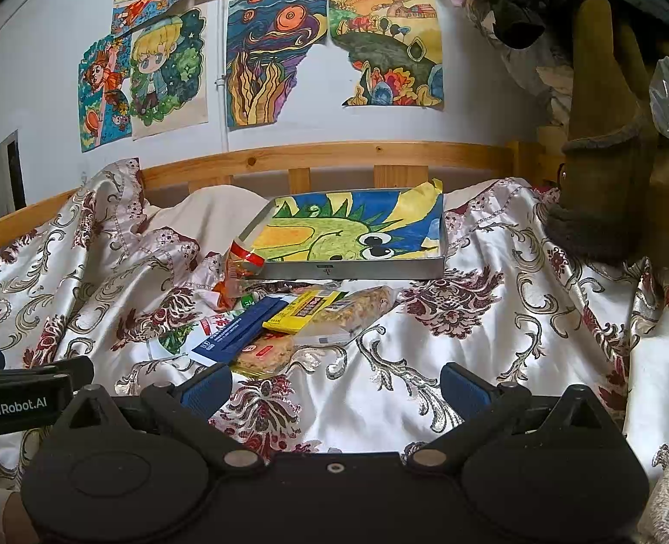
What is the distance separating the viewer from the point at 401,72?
0.63m

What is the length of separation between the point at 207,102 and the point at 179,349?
66.1cm

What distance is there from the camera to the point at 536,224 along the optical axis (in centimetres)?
36.5

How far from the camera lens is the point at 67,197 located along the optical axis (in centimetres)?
56.8

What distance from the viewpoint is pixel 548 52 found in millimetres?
337

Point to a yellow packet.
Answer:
(305, 312)

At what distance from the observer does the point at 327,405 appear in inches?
9.79

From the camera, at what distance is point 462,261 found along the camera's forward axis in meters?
0.45

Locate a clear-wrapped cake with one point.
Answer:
[264, 355]

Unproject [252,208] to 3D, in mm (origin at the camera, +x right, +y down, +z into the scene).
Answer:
(-176, -137, 667)

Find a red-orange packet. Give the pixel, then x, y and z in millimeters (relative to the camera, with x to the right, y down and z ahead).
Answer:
(242,262), at (-132, -14, 453)

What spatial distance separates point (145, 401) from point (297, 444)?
0.17 metres

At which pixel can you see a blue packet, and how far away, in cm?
[242,329], 32.6 cm

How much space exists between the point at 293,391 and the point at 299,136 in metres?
0.63

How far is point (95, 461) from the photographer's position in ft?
0.14

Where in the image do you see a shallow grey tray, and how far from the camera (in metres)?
(354, 271), 0.450 metres

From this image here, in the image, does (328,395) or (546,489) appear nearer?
(546,489)

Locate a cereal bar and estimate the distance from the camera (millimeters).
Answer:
[354,312], 306 millimeters

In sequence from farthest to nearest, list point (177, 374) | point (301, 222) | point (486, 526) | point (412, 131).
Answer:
1. point (412, 131)
2. point (301, 222)
3. point (177, 374)
4. point (486, 526)

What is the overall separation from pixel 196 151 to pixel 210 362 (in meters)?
0.66

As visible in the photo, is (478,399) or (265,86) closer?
(478,399)

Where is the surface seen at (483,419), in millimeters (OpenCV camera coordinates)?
(36, 35, 66)

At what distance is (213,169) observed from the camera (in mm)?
700
